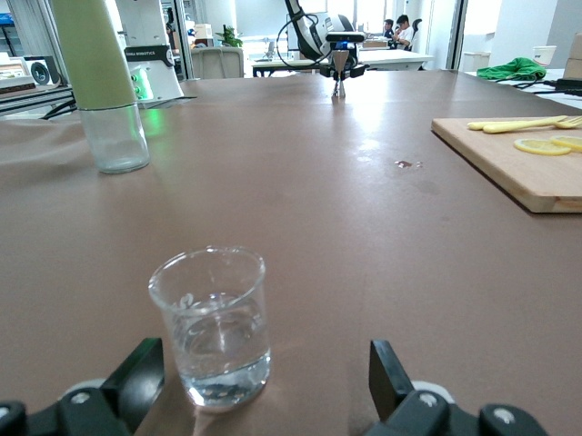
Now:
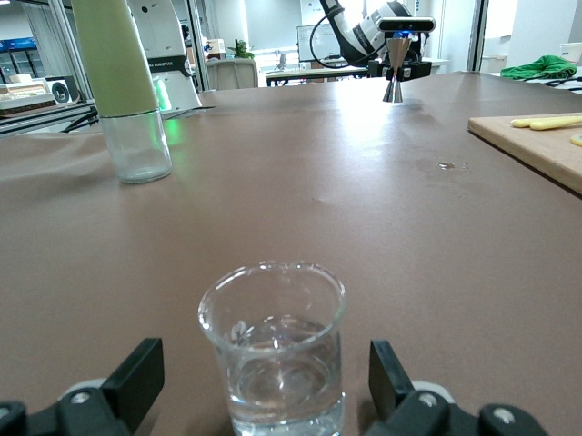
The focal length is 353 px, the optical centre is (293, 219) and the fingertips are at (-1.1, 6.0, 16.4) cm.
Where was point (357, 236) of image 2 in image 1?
[316, 230]
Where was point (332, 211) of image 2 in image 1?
[293, 204]
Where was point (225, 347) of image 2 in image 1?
[173, 313]
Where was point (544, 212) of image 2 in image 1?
[480, 211]
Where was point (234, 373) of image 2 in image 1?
[180, 335]
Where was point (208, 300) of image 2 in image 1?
[158, 275]
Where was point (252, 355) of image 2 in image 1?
[195, 318]
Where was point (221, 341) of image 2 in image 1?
[169, 308]
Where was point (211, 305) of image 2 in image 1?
[160, 280]
